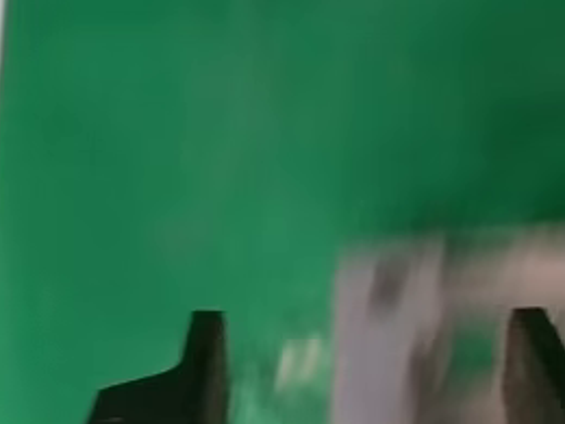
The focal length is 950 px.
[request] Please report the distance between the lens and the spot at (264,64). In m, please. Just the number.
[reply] 0.295
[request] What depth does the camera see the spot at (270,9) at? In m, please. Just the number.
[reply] 0.300
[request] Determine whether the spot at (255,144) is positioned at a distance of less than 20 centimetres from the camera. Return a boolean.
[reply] False
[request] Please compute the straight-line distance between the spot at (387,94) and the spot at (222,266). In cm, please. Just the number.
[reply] 6.9
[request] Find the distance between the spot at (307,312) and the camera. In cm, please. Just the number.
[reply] 26.4
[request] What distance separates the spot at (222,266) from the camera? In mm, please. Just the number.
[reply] 283
